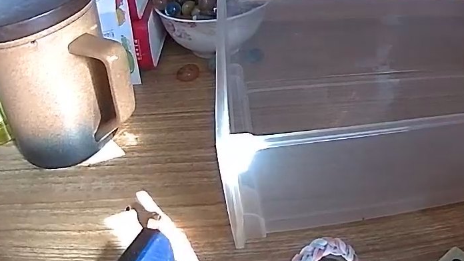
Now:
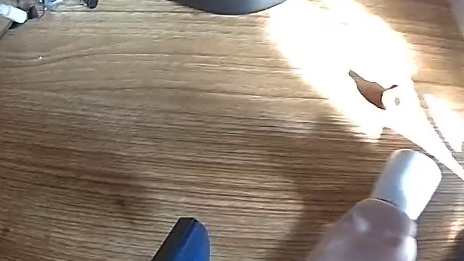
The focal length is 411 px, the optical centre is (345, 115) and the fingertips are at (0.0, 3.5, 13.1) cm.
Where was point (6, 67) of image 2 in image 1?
out of view
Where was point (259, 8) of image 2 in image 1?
[78, 161]
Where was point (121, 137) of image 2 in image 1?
out of view
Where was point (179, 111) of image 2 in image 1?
[23, 245]
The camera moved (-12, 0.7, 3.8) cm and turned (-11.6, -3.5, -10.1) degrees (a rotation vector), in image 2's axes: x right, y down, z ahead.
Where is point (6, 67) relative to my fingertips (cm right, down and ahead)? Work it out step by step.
Match in image 1: out of view, so can't triangulate
Estimated depth ≈ 16.0 cm
Right of the camera ≈ -17.8 cm
Down from the camera ≈ -2.6 cm
Offset = (right, down, depth) - fingertips = (-17.8, -2.6, 16.0) - (0.0, 3.5, 13.1) = (-17.8, -6.1, 2.9) cm
Between the fingers? no
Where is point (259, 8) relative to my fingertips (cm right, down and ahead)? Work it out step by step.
Match in image 1: (78, 161)
Lens distortion: too large to triangulate
Estimated depth ≈ 20.7 cm
Right of the camera ≈ -4.5 cm
Down from the camera ≈ -5.6 cm
Offset = (right, down, depth) - fingertips = (-4.5, -5.6, 20.7) - (0.0, 3.5, 13.1) = (-4.5, -9.1, 7.6) cm
Between the fingers? no
